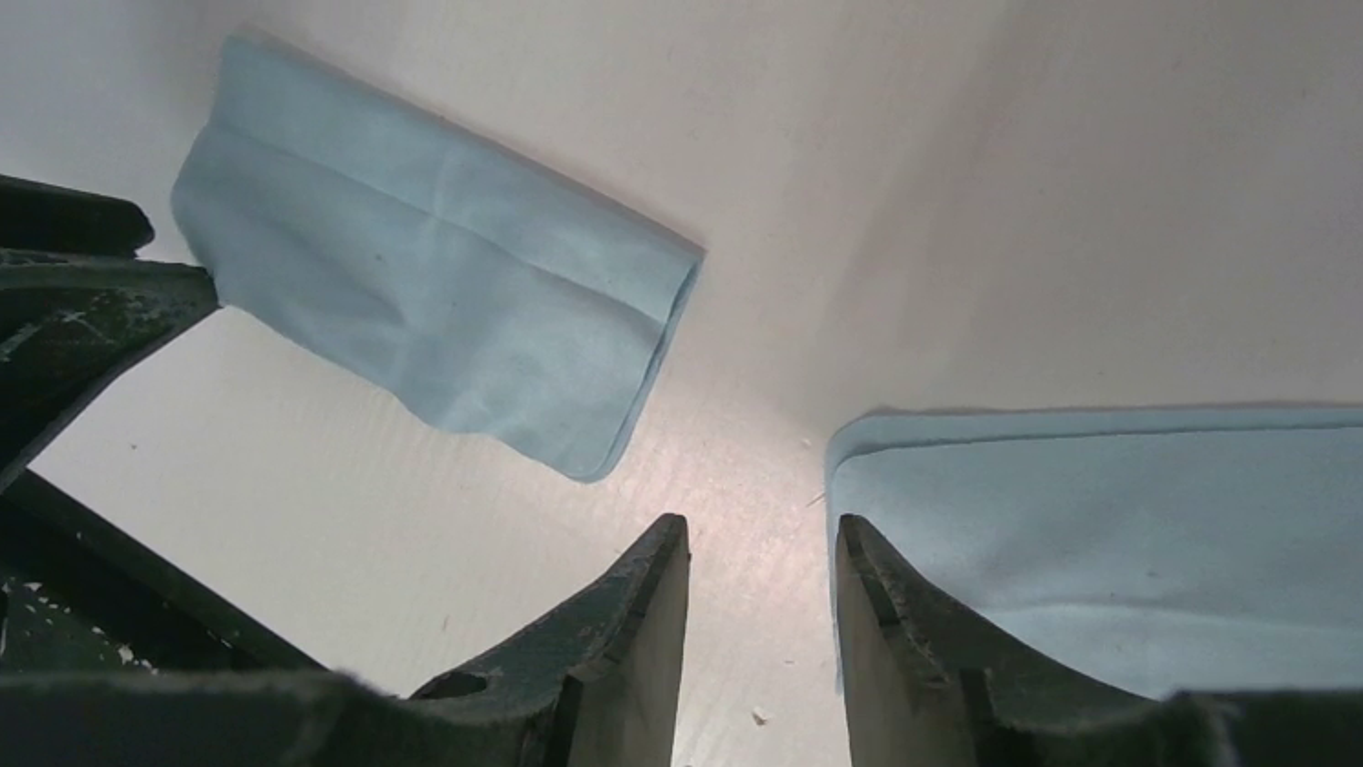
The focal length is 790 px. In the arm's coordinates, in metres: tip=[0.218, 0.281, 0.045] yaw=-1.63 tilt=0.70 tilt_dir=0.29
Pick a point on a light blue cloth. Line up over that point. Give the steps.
Light blue cloth: pixel (417, 254)
Spot straight below the gripper: (807, 474)
Error right in the image ~ -0.103 m
Error up in the image ~ 0.051 m
Image right, in the arm's axes = (cos(yaw), sin(yaw)) = (cos(-1.63), sin(-1.63)) = (-0.059, -0.998)
Image up, in the arm's axes = (-sin(yaw), cos(yaw)) = (0.998, -0.059)
Move = error right * image right + error up * image up = -0.103 * (-0.059, -0.998) + 0.051 * (0.998, -0.059) = (0.057, 0.100) m
Target = tip + move = (0.218, 0.281) + (0.057, 0.100) = (0.275, 0.381) m
Distance to move = sqrt(0.057**2 + 0.100**2) = 0.115 m
Lined up before moving (within 0.02 m)? 0.115 >= 0.02, so no
